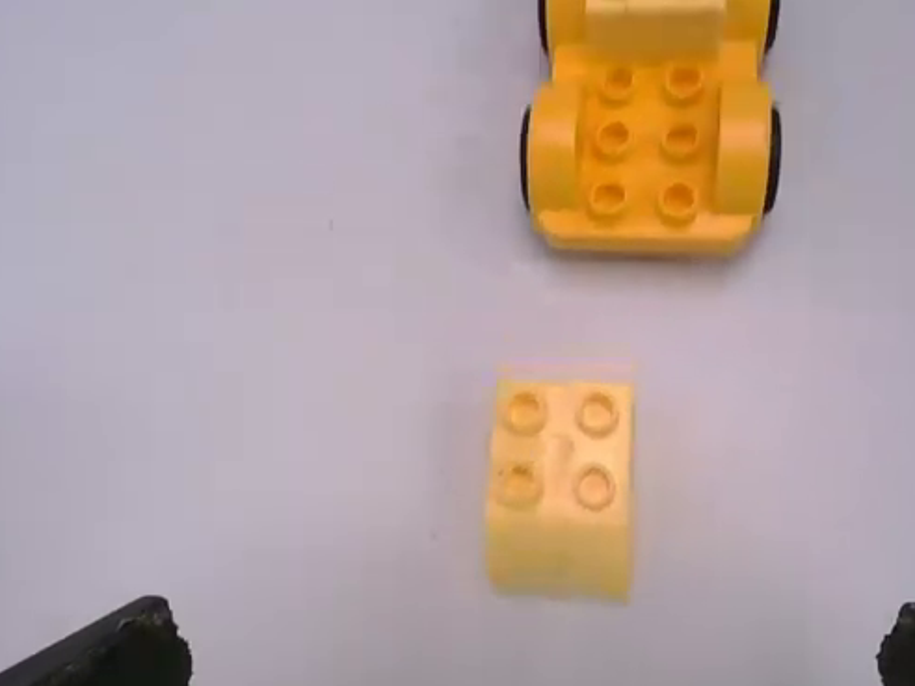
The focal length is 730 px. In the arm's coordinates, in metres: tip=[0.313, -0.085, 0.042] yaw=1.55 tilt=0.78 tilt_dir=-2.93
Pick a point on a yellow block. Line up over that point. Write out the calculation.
Yellow block: at (558, 515)
Going straight down, the gripper lands at: (607, 623)
Offset right in the image ≈ -0.006 m
Offset up in the image ≈ 0.022 m
Image right, in the arm's axes = (cos(yaw), sin(yaw)) = (cos(1.55), sin(1.55)) = (0.021, 1.000)
Image up, in the arm's axes = (-sin(yaw), cos(yaw)) = (-1.000, 0.021)
Move = offset right * image right + offset up * image up = -0.006 * (0.021, 1.000) + 0.022 * (-1.000, 0.021) = (-0.022, -0.006) m
New position = tip + move = (0.313, -0.085) + (-0.022, -0.006) = (0.291, -0.091) m
Distance to move = sqrt((-0.022)^2 + (-0.006)^2) = 0.023 m
Lined up before the move (within 0.02 m)? 0.023 >= 0.02, so no
